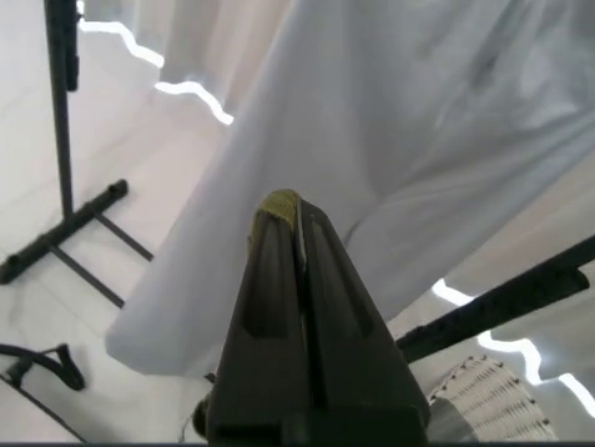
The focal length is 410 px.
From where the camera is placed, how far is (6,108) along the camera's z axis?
1096 millimetres

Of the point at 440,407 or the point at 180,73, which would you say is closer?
the point at 440,407

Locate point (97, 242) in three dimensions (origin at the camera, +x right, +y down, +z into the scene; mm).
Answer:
(-517, 50, 1003)

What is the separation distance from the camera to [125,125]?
1.235 metres

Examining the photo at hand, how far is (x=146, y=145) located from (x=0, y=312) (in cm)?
62.7

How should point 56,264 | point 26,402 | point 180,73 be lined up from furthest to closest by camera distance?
point 180,73 → point 56,264 → point 26,402

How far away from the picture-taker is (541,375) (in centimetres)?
136.8

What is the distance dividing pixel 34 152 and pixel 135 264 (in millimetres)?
440

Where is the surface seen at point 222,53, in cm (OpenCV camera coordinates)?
(-24.3, -55.4, 129.1)

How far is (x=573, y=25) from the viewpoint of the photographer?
1.063ft

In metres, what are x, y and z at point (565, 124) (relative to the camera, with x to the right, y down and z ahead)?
(0.249, -0.093, 0.399)

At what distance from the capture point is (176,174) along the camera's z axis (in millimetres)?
1219

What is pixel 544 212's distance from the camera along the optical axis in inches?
42.67

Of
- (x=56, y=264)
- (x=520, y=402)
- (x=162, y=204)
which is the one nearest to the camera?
(x=520, y=402)

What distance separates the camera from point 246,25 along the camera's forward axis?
1187 mm

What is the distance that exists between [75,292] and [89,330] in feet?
0.326

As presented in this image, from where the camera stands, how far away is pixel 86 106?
1212 millimetres

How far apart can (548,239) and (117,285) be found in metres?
1.117

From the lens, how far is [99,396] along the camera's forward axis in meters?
0.826

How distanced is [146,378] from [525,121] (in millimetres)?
862

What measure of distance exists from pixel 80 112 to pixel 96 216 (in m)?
0.388

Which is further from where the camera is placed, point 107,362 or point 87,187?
point 87,187

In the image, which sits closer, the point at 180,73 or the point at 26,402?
the point at 26,402
